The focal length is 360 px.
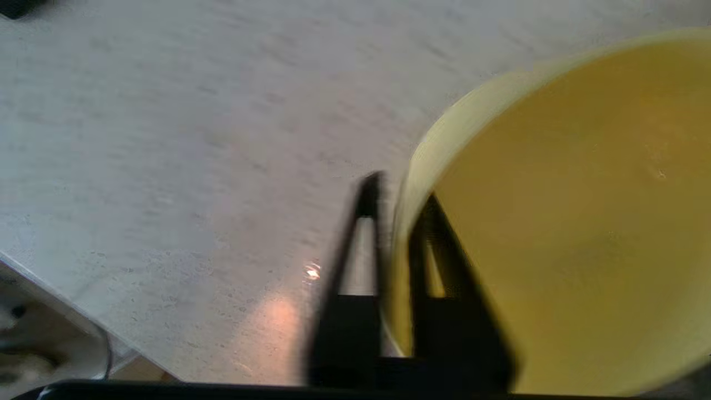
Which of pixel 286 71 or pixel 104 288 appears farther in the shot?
pixel 104 288

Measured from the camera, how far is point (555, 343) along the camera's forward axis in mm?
140

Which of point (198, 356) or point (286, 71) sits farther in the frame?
point (198, 356)

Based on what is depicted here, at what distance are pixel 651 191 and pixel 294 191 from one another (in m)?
0.129

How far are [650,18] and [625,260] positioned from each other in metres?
0.083

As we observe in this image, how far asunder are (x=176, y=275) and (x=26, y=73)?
8.8 centimetres

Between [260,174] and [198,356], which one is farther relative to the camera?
[198,356]

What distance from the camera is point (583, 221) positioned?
13.6 centimetres

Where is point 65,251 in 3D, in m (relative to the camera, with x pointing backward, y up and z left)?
(-0.152, -0.021, 0.122)

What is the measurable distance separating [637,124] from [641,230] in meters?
0.041

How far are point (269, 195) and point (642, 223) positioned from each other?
140 millimetres

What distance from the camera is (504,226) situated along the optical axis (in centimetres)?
13.9

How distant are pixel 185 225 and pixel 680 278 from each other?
0.615 ft

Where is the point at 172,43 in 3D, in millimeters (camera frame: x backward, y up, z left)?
(-119, 52, 61)

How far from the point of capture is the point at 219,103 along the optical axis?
0.128 meters

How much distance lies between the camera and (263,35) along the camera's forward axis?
0.118 m

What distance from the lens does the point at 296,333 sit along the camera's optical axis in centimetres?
18.0

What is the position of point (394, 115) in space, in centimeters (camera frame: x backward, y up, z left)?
(-13.1, 3.1, -1.3)

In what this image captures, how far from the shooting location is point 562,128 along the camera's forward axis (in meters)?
0.122

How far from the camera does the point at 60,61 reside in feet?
0.392

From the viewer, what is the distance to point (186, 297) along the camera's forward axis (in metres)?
0.163
